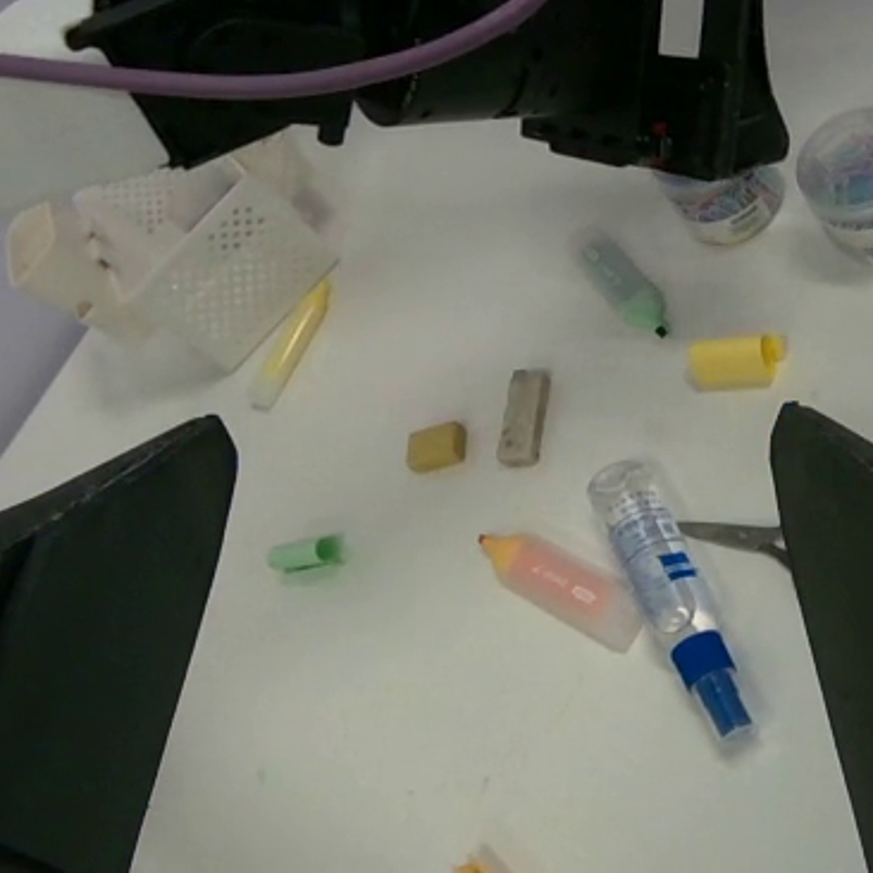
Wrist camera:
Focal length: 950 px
| the orange-pink marker at (566, 587) observed depth (centimeters) | 44 |
| width of the orange-pink marker at (566, 587) (centimeters) | 3 |
| depth to the yellow marker at (292, 344) (centimeters) | 66 |
| Euclidean distance the tan eraser at (528, 416) to the green eraser at (308, 554) (centimeters) | 15 |
